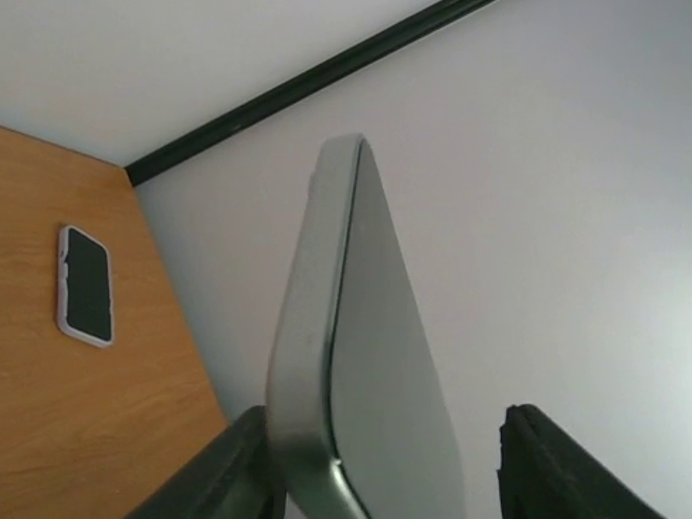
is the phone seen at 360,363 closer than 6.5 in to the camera yes
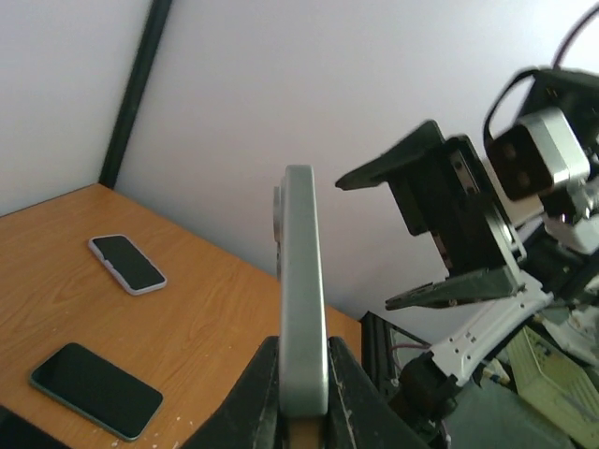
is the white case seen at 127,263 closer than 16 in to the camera no
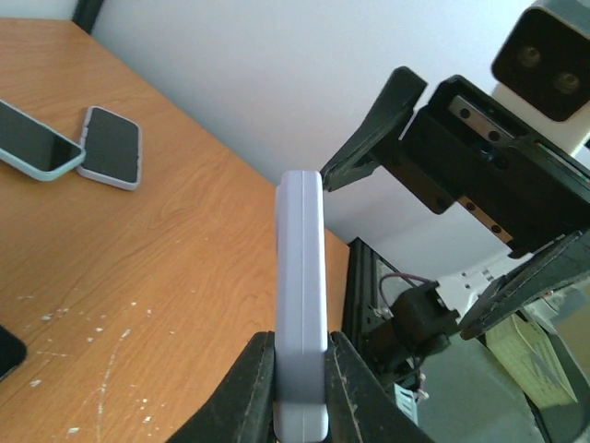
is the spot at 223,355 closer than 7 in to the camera no
